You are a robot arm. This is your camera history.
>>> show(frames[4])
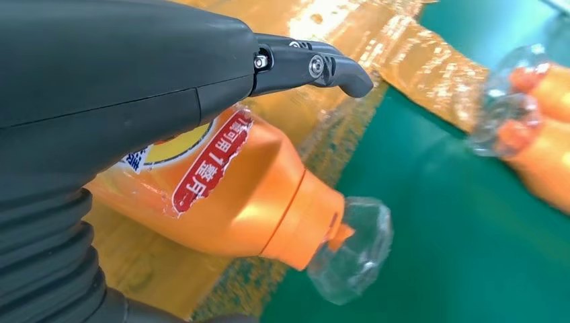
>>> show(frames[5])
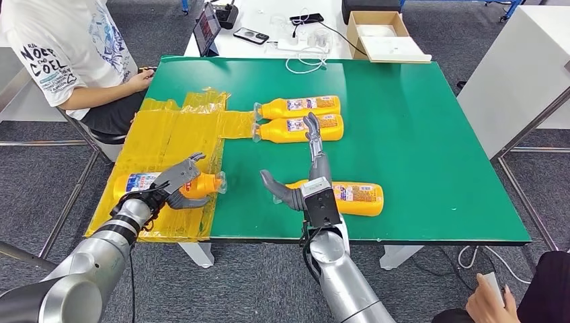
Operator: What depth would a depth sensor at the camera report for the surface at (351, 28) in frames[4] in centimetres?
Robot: Estimated at 28.7 cm.
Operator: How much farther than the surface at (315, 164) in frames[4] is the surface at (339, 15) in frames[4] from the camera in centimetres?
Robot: The gap is 6.6 cm.
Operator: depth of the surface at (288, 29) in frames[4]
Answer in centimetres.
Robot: Estimated at 26.8 cm.
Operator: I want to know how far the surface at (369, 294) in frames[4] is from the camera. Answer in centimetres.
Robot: 18.9 cm, roughly.
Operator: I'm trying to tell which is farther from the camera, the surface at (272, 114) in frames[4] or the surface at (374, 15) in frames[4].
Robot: the surface at (374, 15) in frames[4]
